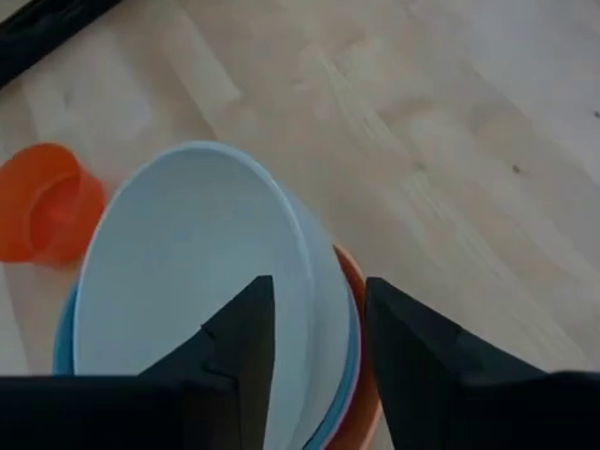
**Camera-to-surface at (464, 273) range in inches?**
In this image, the depth of the surface at (464, 273) is roughly 11.9 inches.

**Camera-to-surface at (5, 306) range in inches?**
In this image, the depth of the surface at (5, 306) is roughly 15.1 inches.

**Camera-to-surface at (284, 124) range in inches?**
In this image, the depth of the surface at (284, 124) is roughly 14.8 inches.

**Camera-to-surface at (21, 291) range in inches?**
In this image, the depth of the surface at (21, 291) is roughly 15.1 inches.

